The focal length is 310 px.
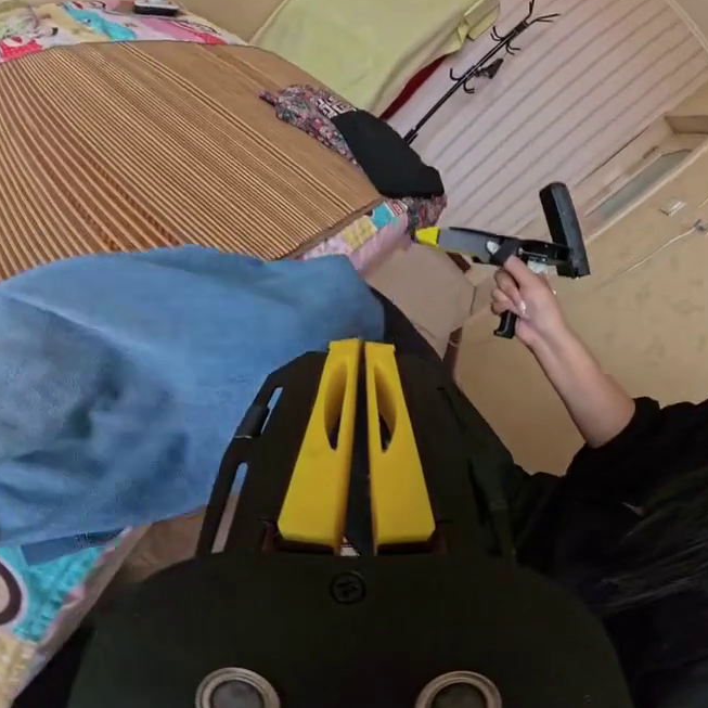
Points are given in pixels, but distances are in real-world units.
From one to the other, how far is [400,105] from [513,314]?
2.01 m

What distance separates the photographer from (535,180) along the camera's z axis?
5.429ft

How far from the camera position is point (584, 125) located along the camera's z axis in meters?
1.25

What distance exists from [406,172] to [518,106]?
61.47 inches

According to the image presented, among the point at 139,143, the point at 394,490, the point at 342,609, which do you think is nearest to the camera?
the point at 342,609

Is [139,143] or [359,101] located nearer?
[139,143]

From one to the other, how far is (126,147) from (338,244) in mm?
343

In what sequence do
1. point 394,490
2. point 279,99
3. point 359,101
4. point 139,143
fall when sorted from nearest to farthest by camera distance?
1. point 394,490
2. point 139,143
3. point 279,99
4. point 359,101

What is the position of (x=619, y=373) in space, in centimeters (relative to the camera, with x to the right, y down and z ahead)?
(71.2, 5.6, 63.6)

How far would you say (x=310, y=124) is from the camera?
1.889 ft

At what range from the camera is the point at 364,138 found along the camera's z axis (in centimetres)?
62.3

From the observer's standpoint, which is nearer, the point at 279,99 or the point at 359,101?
the point at 279,99

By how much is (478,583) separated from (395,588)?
0.02m

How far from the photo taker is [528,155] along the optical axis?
1.55 m

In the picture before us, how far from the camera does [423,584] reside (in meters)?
0.05

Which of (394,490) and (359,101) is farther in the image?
(359,101)

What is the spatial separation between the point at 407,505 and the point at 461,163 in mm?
2242

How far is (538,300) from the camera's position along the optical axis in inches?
11.88

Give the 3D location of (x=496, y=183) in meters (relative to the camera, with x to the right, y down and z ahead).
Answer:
(0.966, -1.163, 1.771)

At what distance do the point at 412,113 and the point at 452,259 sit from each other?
114.3 cm

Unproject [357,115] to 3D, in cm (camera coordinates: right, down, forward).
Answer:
(0.4, -58.0, 61.5)

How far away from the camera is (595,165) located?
55.22 inches

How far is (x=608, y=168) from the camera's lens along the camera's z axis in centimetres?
135.5
